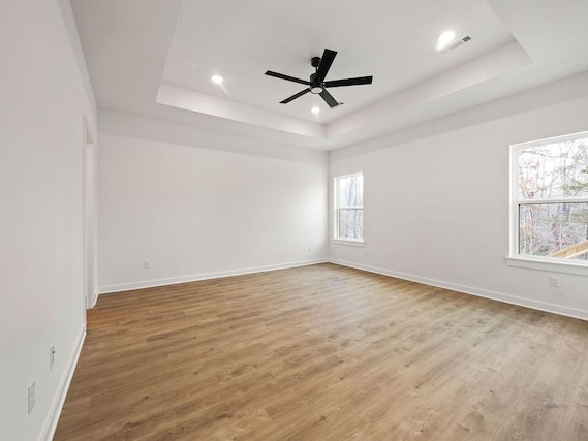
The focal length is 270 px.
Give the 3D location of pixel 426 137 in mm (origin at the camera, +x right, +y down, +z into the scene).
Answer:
(2222, -1386, 4457)

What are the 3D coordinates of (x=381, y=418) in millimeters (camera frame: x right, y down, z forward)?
(508, 1145, 1537)

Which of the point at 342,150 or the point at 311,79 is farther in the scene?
the point at 342,150

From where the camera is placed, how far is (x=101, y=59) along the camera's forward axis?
270 cm

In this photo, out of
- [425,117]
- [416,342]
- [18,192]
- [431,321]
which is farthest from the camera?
[425,117]

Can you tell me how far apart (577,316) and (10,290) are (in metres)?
4.76

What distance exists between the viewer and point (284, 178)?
19.1 ft

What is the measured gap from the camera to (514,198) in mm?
3510

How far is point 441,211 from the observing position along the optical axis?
4.25 m

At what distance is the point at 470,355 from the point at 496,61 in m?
3.15

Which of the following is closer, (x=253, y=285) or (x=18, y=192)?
(x=18, y=192)

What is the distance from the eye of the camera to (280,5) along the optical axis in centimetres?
239

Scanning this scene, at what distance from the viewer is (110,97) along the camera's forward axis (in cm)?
359

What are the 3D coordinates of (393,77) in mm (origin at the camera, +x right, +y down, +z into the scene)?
(1360, -1950, 3642)

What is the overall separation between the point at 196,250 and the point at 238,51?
3.17 meters

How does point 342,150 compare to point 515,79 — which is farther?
point 342,150

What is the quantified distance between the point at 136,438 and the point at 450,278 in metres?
4.25

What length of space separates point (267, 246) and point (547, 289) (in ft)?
14.2

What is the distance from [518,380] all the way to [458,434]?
852 millimetres

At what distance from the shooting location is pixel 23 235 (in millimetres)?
1189

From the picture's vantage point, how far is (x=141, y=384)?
1859mm

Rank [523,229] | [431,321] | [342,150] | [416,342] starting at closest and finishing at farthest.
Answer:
1. [416,342]
2. [431,321]
3. [523,229]
4. [342,150]

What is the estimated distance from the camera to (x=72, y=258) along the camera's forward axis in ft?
7.14
